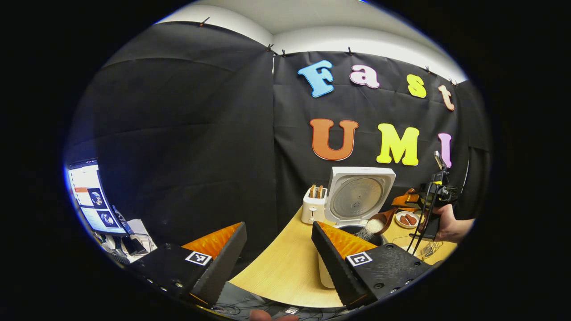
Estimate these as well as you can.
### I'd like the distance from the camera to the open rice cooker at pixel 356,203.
0.411 meters

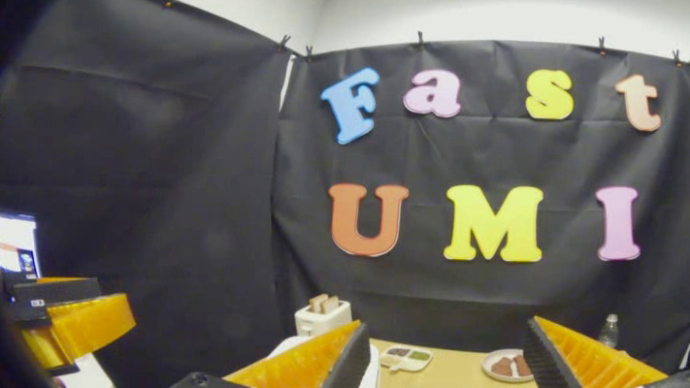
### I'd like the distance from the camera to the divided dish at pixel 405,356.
0.869 meters

